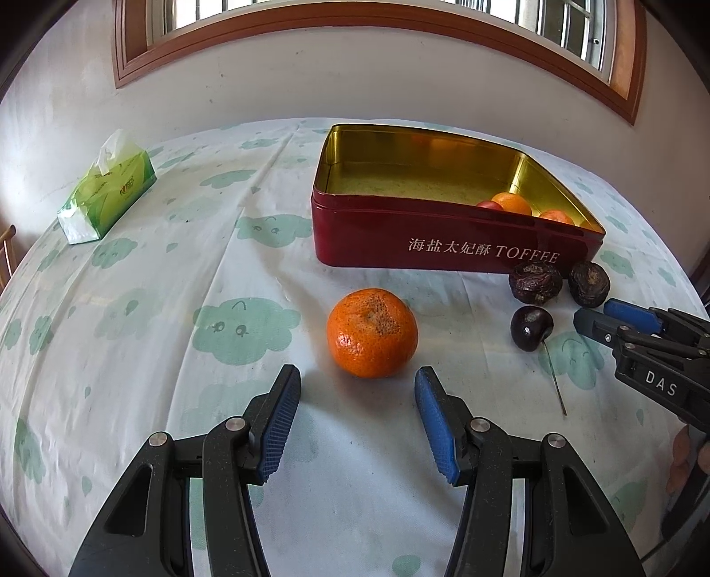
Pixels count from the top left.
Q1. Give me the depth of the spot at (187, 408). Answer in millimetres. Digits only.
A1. 111

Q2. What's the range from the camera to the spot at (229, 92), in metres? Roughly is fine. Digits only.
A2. 0.46

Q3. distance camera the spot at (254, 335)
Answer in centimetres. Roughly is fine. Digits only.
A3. 14

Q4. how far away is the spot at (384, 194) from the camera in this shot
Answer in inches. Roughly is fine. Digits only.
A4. 10

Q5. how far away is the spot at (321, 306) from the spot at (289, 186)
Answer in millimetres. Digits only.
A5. 159

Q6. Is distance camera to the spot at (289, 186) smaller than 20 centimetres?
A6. no

